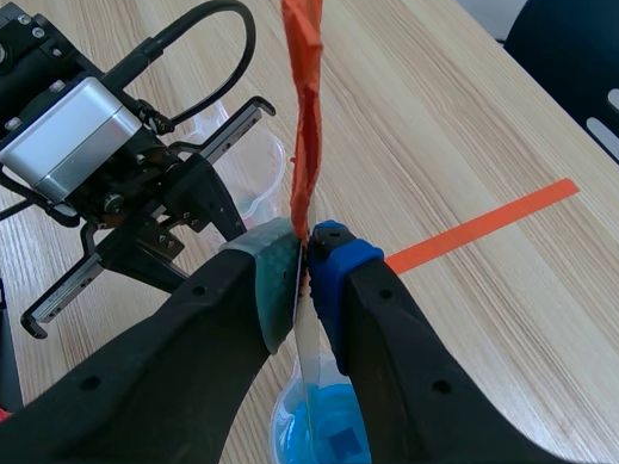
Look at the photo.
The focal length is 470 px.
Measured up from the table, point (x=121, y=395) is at 32.3 centimetres.
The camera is 38.8 centimetres above the table.
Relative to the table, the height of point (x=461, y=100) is 0.0 centimetres.
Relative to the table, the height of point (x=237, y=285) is 30.3 centimetres.
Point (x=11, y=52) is 23.0 centimetres above the table.
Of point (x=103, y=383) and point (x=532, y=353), point (x=103, y=383) is higher.
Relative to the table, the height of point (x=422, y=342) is 31.5 centimetres.
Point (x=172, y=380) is 31.2 centimetres above the table.
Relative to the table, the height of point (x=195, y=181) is 19.0 centimetres.
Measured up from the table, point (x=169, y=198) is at 18.6 centimetres.
